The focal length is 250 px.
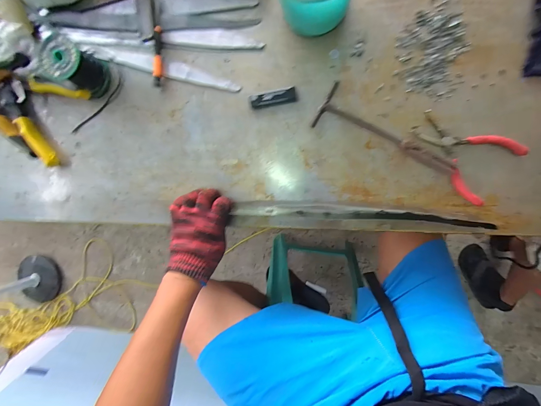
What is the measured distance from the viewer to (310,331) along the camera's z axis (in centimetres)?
45.8

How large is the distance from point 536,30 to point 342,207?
0.363 metres

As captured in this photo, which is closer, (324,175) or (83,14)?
(324,175)

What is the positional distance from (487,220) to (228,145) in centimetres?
42.5

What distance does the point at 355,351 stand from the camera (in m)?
0.423

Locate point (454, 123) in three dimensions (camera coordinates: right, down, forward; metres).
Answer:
(0.277, -0.120, 0.381)

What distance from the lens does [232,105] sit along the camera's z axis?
432mm

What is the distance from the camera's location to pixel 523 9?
361 mm

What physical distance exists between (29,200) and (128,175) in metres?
0.257

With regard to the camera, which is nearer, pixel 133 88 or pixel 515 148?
pixel 515 148

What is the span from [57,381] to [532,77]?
183.9cm

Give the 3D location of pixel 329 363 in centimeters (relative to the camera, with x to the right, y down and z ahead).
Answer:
(9.8, 26.7, 42.1)

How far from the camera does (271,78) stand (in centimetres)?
41.9

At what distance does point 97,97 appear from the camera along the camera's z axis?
0.459 meters

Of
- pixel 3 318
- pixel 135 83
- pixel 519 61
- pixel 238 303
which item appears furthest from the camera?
pixel 3 318

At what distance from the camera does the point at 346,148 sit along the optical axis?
411mm

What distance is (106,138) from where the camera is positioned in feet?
1.514

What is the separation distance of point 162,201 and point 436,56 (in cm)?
50.4

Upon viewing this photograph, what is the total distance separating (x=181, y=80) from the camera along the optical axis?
17.20 inches

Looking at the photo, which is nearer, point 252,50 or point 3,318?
point 252,50

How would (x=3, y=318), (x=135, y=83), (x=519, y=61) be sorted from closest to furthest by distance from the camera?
(x=519, y=61)
(x=135, y=83)
(x=3, y=318)

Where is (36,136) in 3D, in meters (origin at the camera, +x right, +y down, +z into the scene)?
(-0.445, -0.126, 0.481)

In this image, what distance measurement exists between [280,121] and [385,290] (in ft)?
1.253
